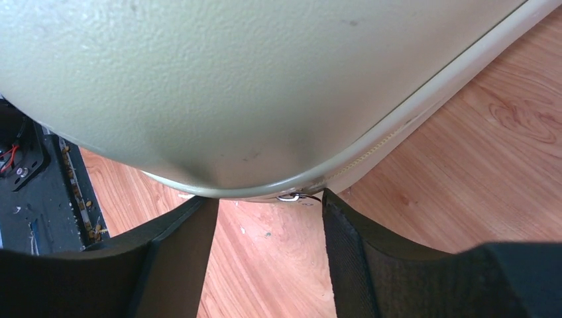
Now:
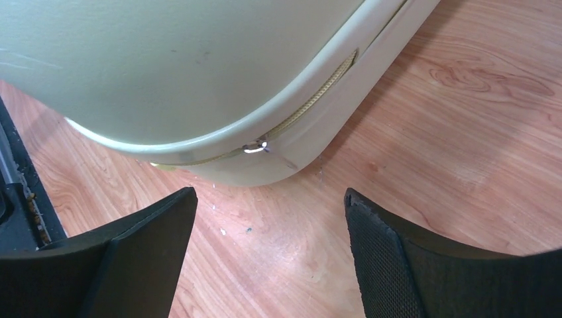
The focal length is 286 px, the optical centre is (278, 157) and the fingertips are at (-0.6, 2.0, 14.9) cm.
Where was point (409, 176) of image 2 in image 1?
[441, 218]
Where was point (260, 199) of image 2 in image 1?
[283, 206]
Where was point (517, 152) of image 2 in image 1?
out of view
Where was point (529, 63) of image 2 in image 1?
out of view
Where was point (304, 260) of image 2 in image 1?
[318, 277]
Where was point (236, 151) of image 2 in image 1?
[271, 197]
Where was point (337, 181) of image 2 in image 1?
[362, 205]
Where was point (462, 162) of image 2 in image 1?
[501, 216]
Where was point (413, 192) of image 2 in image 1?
[441, 236]
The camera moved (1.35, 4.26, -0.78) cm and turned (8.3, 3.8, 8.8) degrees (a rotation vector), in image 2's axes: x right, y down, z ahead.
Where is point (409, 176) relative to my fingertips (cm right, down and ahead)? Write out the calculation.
Match in image 1: (441, 218)
Lens distortion: small
Corrected for the turn = (441, 218) rotated by (-8.3, -3.8, -8.8) degrees = (432, 235)
Shift in y = 235 - 176 = 59 px
Pixels from centre = 235 - 157 = 78 px
Depth = (focal length * move down - pixels from centre * move ahead) / shift = (286 * 4.26 - 78 * (-0.78)) / 59 = (1218.36 - (-60.84)) / 59 = 1279.2 / 59 = 21.7 cm
Right of the camera ≈ 10.1 cm
Down from the camera ≈ 1.5 cm
Offset = (right, down, depth) - fingertips = (10.1, 1.5, 21.7) - (-0.6, 2.0, 14.9) = (10.7, -0.5, 6.8) cm
Between the fingers? no
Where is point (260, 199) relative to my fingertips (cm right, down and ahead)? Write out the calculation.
Match in image 1: (283, 206)
Lens distortion: small
Corrected for the turn = (283, 206) rotated by (-8.3, -3.8, -8.8) degrees = (275, 250)
Shift in y = 250 - 199 = 51 px
Pixels from centre = 250 - 157 = 93 px
Depth = (focal length * move down - pixels from centre * move ahead) / shift = (286 * 4.26 - 93 * (-0.78)) / 51 = (1218.36 - (-72.54)) / 51 = 1290.9 / 51 = 25.3 cm
Right of the camera = (x - centre x) * depth / focal length = (260 - 278) * 25.3 / 286 = -1.6 cm
Down from the camera = (y - centre y) * depth / focal length = (199 - 157) * 25.3 / 286 = 3.7 cm
Offset = (right, down, depth) - fingertips = (-1.6, 3.7, 25.3) - (-0.6, 2.0, 14.9) = (-1.0, 1.7, 10.4) cm
Between the fingers? no
